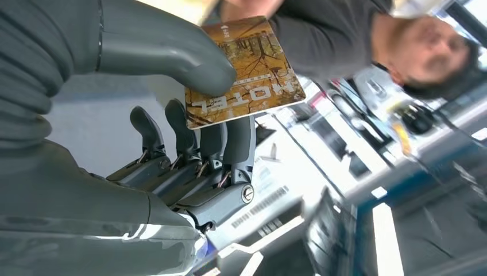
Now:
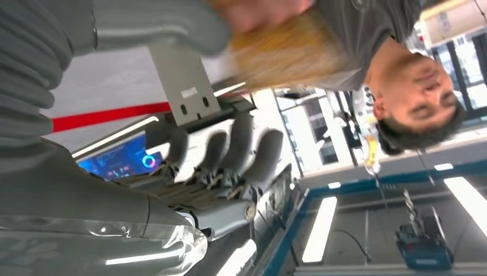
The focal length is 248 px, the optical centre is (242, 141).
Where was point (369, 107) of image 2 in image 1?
[380, 97]
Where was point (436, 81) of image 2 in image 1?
[435, 33]
